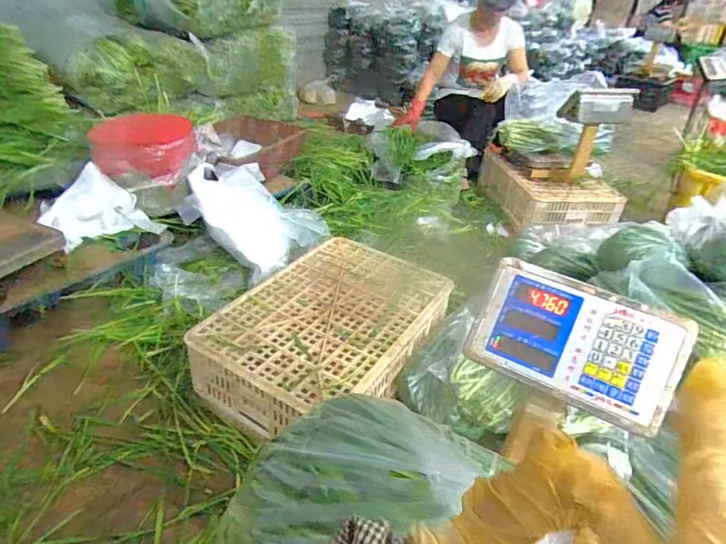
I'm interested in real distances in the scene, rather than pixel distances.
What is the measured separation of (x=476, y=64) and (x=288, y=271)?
5.848 feet

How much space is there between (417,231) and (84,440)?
1346 mm

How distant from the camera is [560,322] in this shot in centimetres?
62.4

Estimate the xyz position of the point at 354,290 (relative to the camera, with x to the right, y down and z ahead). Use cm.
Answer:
(-2.4, 5.0, 129.3)

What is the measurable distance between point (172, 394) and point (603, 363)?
1.00 metres

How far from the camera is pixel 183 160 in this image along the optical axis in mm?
1704

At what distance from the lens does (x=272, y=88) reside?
262.5cm

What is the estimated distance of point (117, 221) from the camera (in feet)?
5.62

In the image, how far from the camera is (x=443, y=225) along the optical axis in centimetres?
196.5

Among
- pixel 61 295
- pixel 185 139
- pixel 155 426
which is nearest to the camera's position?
pixel 155 426

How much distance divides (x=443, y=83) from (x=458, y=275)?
1326mm

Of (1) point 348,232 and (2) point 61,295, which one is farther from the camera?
(1) point 348,232

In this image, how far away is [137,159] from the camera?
5.588ft

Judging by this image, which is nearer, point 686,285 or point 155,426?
point 686,285

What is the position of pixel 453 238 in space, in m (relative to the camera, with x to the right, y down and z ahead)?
(0.377, -0.141, 1.955)

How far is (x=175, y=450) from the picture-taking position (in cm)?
111.2

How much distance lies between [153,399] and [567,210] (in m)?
1.76

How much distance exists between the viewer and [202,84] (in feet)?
7.65

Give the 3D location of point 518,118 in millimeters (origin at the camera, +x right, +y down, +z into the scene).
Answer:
(696, -687, 2105)

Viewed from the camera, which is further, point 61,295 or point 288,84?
point 288,84

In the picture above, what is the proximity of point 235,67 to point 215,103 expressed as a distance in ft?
0.68

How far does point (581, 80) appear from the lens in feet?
7.59

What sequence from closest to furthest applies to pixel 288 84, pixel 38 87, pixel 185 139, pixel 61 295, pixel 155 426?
pixel 155 426
pixel 61 295
pixel 185 139
pixel 38 87
pixel 288 84
